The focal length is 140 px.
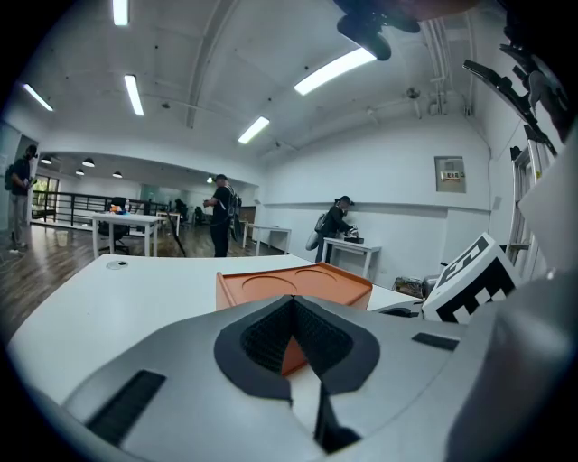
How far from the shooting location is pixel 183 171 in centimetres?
400.6

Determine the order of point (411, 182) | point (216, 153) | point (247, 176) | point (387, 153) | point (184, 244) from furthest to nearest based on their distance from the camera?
point (247, 176) → point (216, 153) → point (184, 244) → point (387, 153) → point (411, 182)

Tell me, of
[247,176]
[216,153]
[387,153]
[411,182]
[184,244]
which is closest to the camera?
[411,182]

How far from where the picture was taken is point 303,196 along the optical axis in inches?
127.55

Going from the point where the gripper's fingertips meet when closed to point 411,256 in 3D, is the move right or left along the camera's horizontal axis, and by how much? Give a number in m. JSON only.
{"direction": "right", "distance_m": 1.830}

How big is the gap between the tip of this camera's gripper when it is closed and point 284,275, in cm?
12.2

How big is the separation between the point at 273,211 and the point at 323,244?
234.8 centimetres

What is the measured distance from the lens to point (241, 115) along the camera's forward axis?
8.311 feet

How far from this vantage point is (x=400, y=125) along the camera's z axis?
1.616 meters

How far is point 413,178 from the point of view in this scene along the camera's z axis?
1.594 m

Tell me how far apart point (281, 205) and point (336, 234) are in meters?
2.070

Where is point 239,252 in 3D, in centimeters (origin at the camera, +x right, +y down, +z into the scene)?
(-123.8, 57.3, 318.3)

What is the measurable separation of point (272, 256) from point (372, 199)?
2.168 meters

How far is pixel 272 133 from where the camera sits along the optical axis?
314.6cm

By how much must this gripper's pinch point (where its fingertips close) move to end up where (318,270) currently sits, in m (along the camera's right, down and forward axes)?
(0.050, 0.035, 0.171)

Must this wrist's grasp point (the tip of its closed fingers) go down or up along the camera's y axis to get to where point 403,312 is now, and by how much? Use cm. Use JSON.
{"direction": "down", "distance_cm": 4.3}

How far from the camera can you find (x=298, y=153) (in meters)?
3.396

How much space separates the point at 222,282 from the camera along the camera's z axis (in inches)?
6.04

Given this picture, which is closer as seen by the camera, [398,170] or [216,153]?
[398,170]

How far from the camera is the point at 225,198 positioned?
1831 millimetres

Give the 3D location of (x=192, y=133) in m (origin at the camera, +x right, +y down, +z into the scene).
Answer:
(-2.709, -2.629, 2.851)

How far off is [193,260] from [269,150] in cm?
416.1

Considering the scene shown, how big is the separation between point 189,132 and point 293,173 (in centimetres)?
317.6

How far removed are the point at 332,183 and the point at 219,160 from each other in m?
3.268

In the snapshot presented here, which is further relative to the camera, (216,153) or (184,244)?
(216,153)

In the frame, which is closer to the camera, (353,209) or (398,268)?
(398,268)

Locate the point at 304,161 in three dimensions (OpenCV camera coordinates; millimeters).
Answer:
(352, -1684, 3234)
